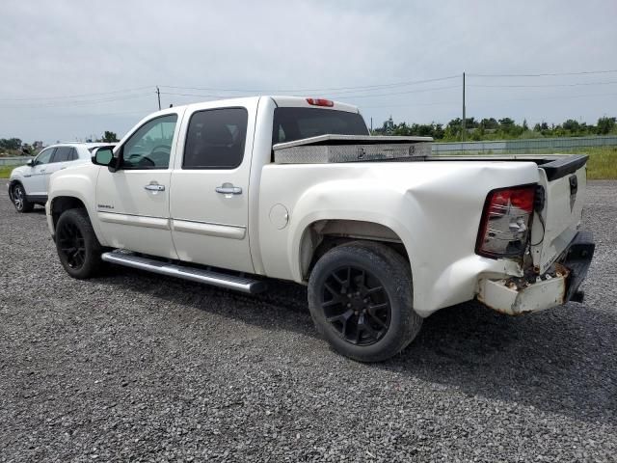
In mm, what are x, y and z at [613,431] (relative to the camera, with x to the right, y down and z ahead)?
(1606, 1053, 2568)

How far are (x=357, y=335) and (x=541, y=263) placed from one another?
4.17 feet

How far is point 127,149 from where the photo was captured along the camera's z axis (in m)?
4.96

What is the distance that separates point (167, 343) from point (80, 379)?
2.31 feet

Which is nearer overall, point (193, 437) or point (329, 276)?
point (193, 437)

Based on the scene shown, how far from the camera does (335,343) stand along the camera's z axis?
3504 mm

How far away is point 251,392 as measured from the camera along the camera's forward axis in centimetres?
310

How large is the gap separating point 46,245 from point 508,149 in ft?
81.1

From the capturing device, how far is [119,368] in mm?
3486

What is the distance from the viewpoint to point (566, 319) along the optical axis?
407 cm

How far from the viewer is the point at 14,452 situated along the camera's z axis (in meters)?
2.58

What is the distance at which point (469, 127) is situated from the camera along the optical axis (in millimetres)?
53312

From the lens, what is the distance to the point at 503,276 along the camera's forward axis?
286 centimetres

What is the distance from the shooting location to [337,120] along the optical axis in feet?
15.7

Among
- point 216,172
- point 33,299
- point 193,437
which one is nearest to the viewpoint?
point 193,437

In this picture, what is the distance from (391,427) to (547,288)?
4.10 feet

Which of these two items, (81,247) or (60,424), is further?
(81,247)

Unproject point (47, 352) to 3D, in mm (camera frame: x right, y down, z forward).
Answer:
(-2041, 947, 3818)

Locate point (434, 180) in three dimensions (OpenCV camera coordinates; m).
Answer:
(0.75, -0.30, 2.92)

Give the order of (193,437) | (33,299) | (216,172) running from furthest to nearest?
(33,299), (216,172), (193,437)

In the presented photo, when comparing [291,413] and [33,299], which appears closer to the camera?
[291,413]

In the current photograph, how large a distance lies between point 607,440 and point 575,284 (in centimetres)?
104

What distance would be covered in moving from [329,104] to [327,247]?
156 centimetres
